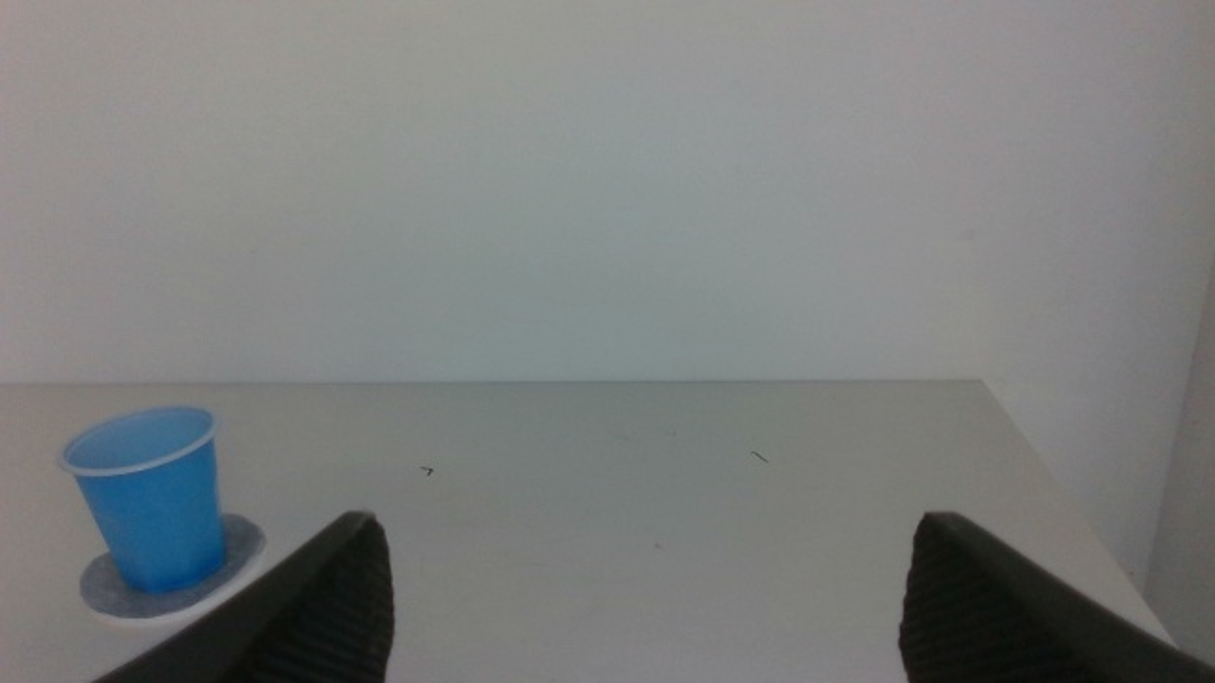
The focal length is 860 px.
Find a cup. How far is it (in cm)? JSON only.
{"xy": [150, 494], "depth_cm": 40.2}
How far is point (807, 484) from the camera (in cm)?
50.6
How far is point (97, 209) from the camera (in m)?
0.645
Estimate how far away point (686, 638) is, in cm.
38.6
